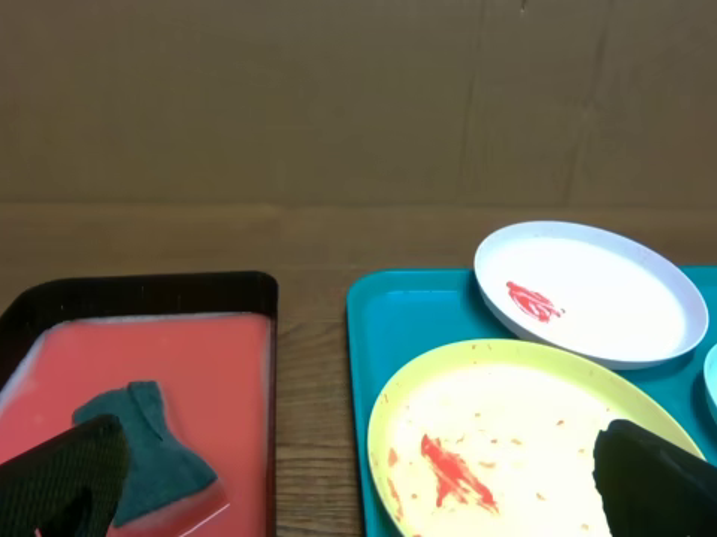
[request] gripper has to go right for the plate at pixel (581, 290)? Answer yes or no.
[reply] yes
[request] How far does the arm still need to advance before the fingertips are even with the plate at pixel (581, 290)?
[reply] 12.3in
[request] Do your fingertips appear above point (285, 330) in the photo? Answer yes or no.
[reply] no
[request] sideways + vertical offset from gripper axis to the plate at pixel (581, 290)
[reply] right by 7.7in, then down by 5.3in
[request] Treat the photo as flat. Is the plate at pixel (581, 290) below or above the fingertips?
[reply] above
